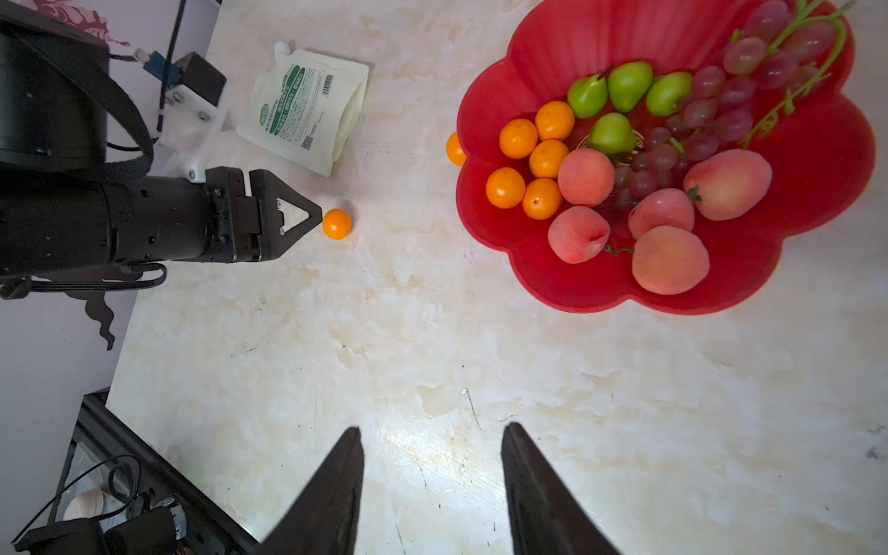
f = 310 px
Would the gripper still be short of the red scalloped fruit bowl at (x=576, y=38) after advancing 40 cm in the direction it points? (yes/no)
No
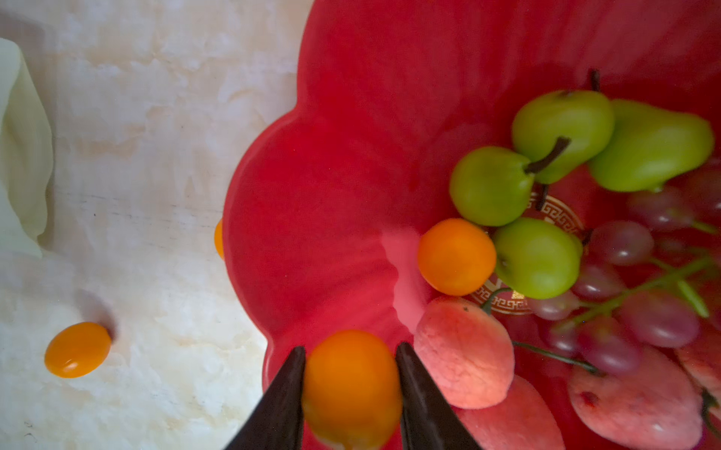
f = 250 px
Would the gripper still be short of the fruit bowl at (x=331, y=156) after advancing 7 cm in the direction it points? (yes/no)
No
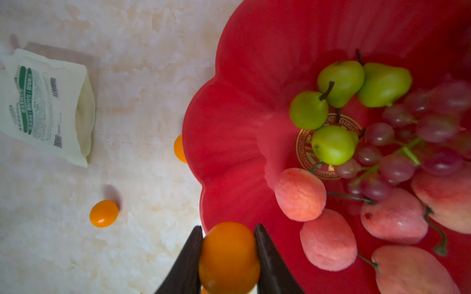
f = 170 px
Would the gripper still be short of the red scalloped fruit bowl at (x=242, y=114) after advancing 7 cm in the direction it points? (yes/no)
Yes
